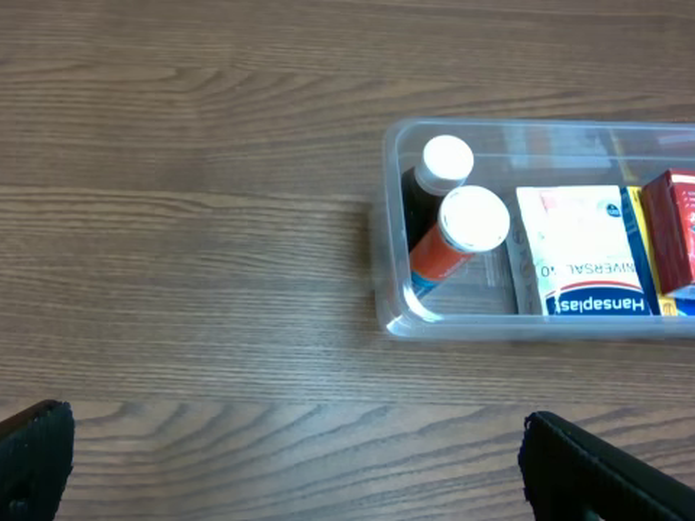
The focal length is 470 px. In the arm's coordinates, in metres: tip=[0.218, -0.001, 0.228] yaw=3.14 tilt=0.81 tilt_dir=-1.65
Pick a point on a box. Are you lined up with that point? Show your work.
Box: pixel (482, 284)
Where the gripper would land if lowered vertically: (265, 430)
Gap right in the picture ~ 0.165 m
Gap up in the picture ~ 0.107 m
Picture right, in the arm's axes = (cos(yaw), sin(yaw)) = (cos(3.14), sin(3.14)) = (-1.000, 0.002)
Picture up, in the arm's axes = (-sin(yaw), cos(yaw)) = (-0.002, -1.000)
Move = gap right * picture right + gap up * picture up = 0.165 * (-1.000, 0.002) + 0.107 * (-0.002, -1.000) = (-0.165, -0.107) m
New position = tip + move = (0.218, -0.001) + (-0.165, -0.107) = (0.053, -0.108) m
Length of the move = sqrt((-0.165)**2 + (-0.107)**2) = 0.197 m
Lined up (within 0.02 m)? 0.197 >= 0.02, so no
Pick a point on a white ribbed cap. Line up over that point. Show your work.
White ribbed cap: pixel (472, 210)
Where the gripper would land if lowered vertically: (265, 430)
Gap right in the picture ~ 0.094 m
Gap up in the picture ~ 0.099 m
Picture right, in the arm's axes = (cos(yaw), sin(yaw)) = (cos(3.14), sin(3.14)) = (-1.000, 0.002)
Picture up, in the arm's axes = (-sin(yaw), cos(yaw)) = (-0.002, -1.000)
Move = gap right * picture right + gap up * picture up = 0.094 * (-1.000, 0.002) + 0.099 * (-0.002, -1.000) = (-0.094, -0.099) m
New position = tip + move = (0.218, -0.001) + (-0.094, -0.099) = (0.124, -0.100) m
Length of the move = sqrt((-0.094)**2 + (-0.099)**2) = 0.137 m
Lined up to begin with (within 0.02 m)? 0.137 >= 0.02, so no
